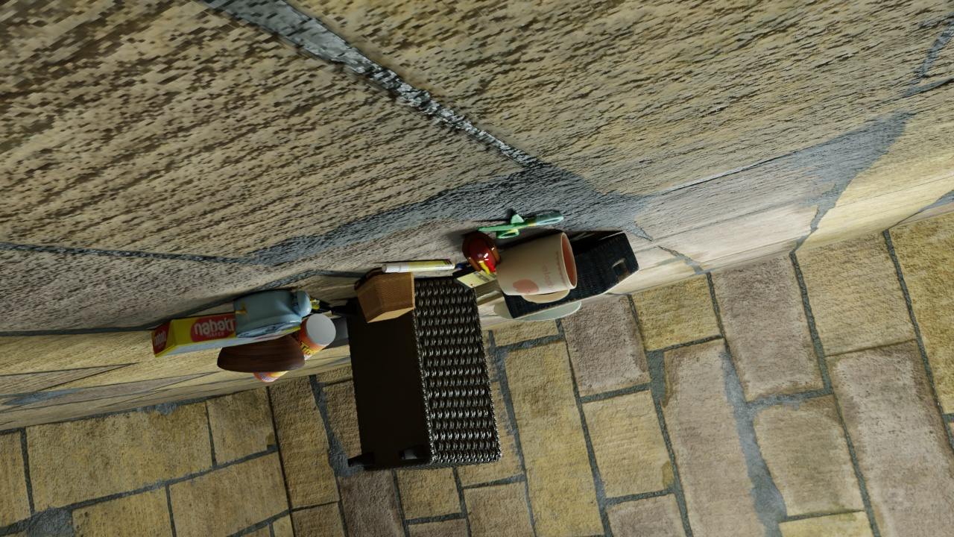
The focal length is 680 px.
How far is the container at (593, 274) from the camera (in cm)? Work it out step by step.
Edge pixels: (503, 297), (634, 252)
Actual size across the view ≈ 22.7 cm
Size in the image = √((634 − 503)² + (297 − 252)²) = 139 px
Distance = focal length × actual size / size in the image = 680 × 22.7 / 139 = 111.1 cm
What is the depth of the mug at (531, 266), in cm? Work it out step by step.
Edge pixels: (496, 279), (574, 258)
Actual size across the view ≈ 11.8 cm
Size in the image = √((574 − 496)² + (279 − 258)²) = 81 px
Distance = focal length × actual size / size in the image = 680 × 11.8 / 81 = 99.1 cm
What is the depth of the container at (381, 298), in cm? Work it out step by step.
Edge pixels: (355, 294), (414, 294)
Actual size across the view ≈ 8.5 cm
Size in the image = 414 − 355 = 59 px
Distance = focal length × actual size / size in the image = 680 × 8.5 / 59 = 98.0 cm
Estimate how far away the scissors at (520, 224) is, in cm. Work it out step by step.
Edge pixels: (478, 230), (563, 217)
Actual size across the view ≈ 10.5 cm
Size in the image = √((563 − 478)² + (230 − 217)²) = 86 px
Distance = focal length × actual size / size in the image = 680 × 10.5 / 86 = 83.0 cm
